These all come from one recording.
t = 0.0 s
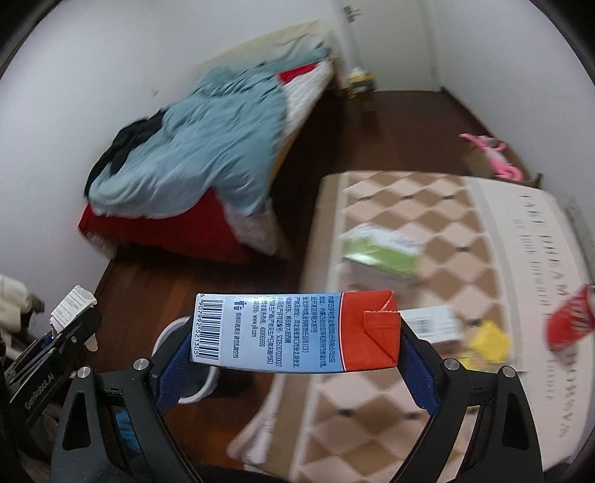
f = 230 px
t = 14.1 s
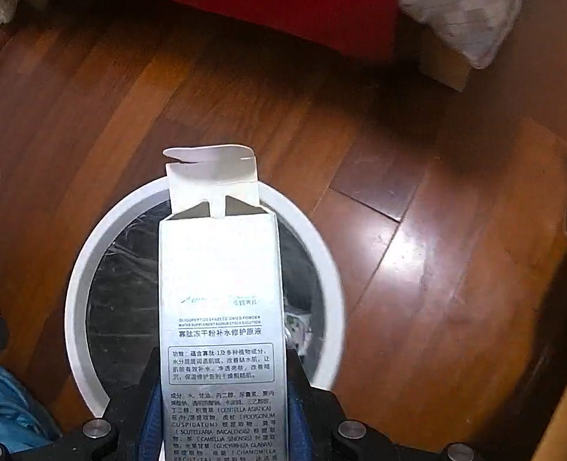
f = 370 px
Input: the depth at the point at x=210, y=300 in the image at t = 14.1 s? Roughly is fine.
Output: 0.10 meters
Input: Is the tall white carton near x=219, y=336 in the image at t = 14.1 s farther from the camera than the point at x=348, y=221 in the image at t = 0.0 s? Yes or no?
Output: no
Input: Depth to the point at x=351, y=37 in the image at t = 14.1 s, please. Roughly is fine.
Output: 0.47 meters
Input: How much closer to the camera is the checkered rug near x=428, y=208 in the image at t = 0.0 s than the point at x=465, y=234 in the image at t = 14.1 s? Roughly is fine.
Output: 0.13 meters
